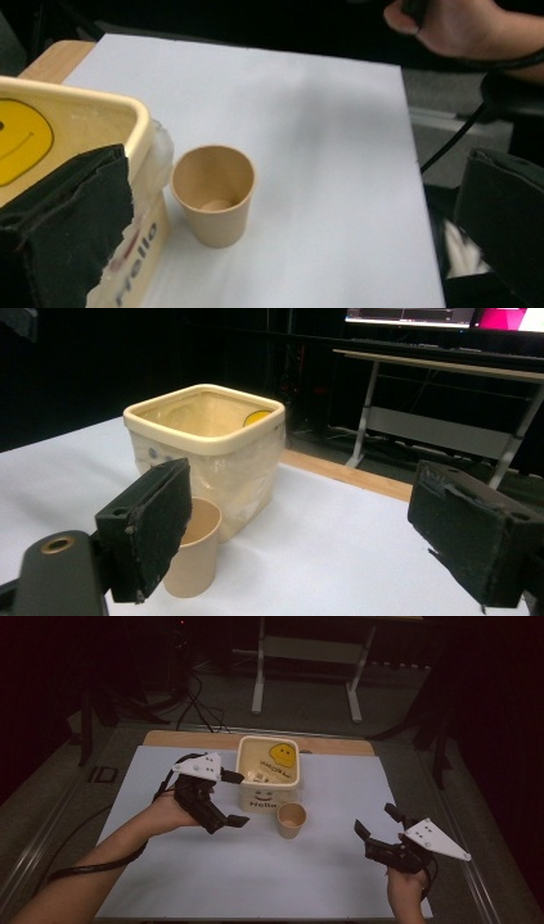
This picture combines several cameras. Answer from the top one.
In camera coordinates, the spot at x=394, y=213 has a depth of 372 mm.
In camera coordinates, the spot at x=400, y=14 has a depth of 341 mm.
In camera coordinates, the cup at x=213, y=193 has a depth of 357 mm.
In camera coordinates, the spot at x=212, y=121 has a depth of 450 mm.
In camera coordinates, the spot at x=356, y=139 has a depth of 445 mm.
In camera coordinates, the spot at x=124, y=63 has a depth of 529 mm.
